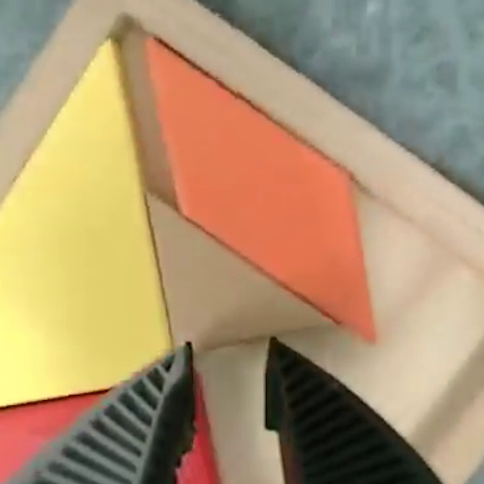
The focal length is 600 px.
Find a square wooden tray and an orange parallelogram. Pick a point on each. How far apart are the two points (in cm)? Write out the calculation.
Square wooden tray: at (468, 237), depth ≈ 11.3 cm
Orange parallelogram: at (258, 192), depth ≈ 11.5 cm
Offset across the image ≈ 4.1 cm
Depth offset = 11.5 - 11.3 = 0.2 cm
Distance = sqrt(offset across the image^2 + depth offset^2) = sqrt(4.1^2 + 0.2^2) = 4.1 cm
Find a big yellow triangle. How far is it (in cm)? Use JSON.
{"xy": [46, 301], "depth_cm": 11.9}
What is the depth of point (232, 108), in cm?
11.2
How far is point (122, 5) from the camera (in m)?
0.108
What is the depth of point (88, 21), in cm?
11.0
